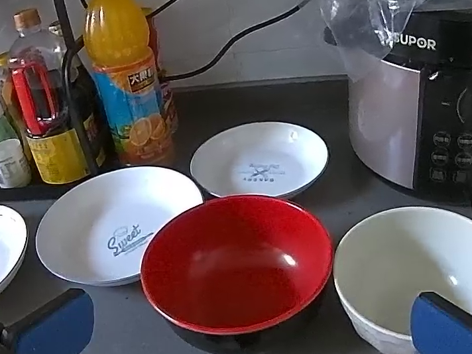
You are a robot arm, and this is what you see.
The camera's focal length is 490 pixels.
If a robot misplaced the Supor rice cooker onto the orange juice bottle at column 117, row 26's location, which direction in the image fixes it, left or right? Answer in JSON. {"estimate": "right"}
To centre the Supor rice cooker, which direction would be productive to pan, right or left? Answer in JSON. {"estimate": "right"}
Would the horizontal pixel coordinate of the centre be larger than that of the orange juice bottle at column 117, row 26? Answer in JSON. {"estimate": "yes"}
